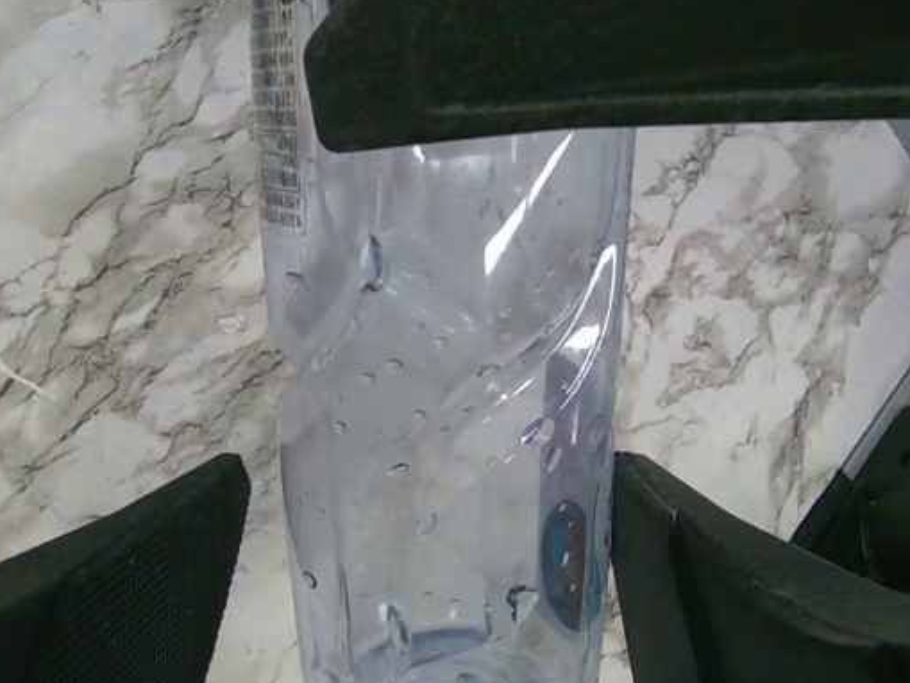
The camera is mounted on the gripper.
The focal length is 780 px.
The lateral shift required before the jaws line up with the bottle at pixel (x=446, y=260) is 0.005 meters to the right.
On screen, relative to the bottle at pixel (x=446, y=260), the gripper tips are lower.
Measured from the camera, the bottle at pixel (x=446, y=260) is 0.114 meters away.
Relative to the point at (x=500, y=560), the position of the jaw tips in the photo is higher.
